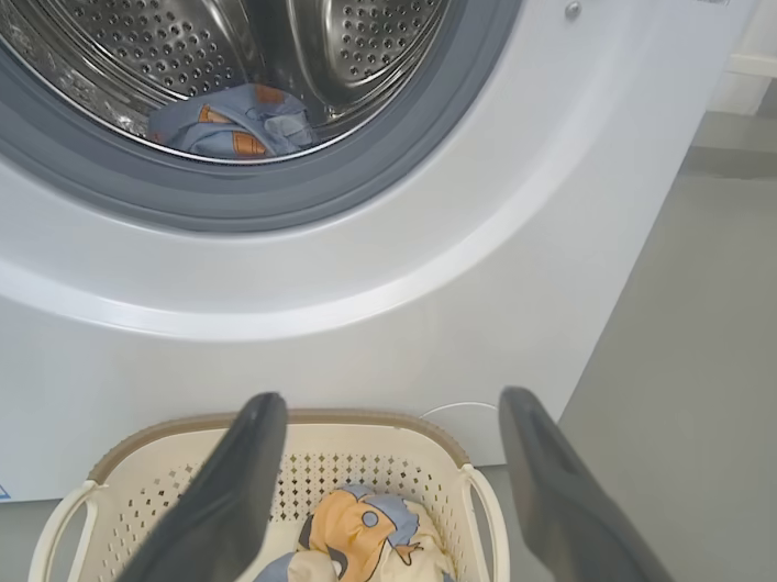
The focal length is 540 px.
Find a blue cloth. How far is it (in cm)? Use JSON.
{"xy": [243, 121], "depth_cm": 40.7}
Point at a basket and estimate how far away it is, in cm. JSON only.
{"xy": [385, 450], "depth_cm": 45.3}
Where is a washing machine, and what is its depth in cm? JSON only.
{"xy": [52, 280], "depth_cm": 33.3}
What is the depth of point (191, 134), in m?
0.399
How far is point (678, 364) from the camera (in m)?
0.697
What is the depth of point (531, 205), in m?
0.340
